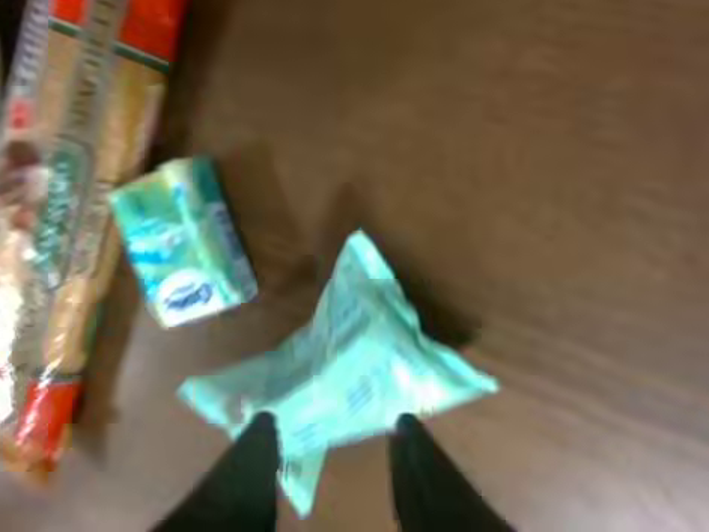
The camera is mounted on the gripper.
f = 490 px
how far in front of the tool tip is the packet at pixel <345, 359>, along the approach

3.4 in

How far should the hand move laterally to line up with the packet at pixel <345, 359>?

0.2 in right

